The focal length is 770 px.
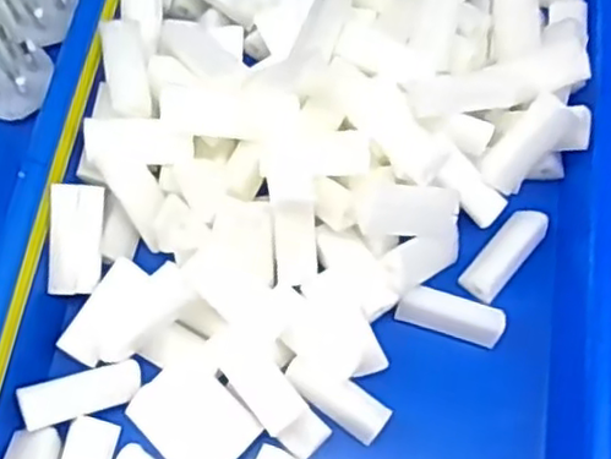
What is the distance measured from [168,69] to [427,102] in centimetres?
11.6

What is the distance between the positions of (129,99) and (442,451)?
20.2 centimetres

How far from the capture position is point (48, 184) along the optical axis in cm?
32.0

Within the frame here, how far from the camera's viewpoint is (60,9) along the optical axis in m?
0.374

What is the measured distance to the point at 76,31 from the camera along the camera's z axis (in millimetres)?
354

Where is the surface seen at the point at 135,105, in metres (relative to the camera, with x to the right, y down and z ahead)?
(-0.073, -0.053, 0.343)

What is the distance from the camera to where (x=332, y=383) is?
0.308 m

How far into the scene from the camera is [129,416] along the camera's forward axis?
310 millimetres

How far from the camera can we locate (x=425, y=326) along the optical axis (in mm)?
335

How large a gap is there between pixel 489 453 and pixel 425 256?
0.289 ft

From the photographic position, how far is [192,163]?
345 mm

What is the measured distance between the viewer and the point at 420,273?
330mm

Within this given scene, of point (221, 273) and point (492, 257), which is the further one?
point (492, 257)

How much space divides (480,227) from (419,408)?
86mm

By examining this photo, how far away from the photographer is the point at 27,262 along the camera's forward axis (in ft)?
1.020

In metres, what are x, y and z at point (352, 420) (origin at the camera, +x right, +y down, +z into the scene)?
(0.019, 0.077, 0.308)

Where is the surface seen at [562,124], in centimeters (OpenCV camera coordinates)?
(11.1, -4.5, 33.7)

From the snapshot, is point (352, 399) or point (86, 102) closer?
point (352, 399)

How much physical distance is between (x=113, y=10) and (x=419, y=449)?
24.2cm

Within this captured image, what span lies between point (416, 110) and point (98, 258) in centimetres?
14.9

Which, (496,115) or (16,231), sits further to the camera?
(496,115)
